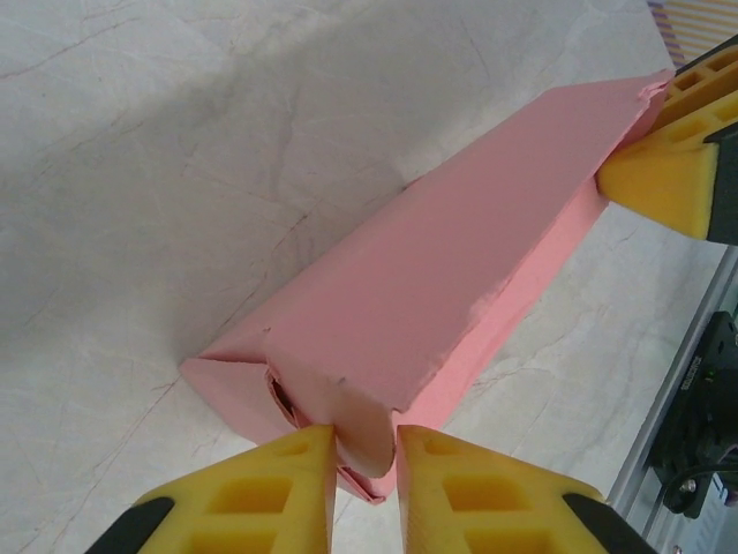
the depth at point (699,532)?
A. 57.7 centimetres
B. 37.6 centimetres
B

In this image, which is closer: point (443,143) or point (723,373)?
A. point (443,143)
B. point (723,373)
A

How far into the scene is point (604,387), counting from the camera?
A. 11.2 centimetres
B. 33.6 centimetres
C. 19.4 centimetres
B

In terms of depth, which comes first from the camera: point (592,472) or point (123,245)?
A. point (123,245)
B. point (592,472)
A

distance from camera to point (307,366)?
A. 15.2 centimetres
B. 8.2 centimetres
B

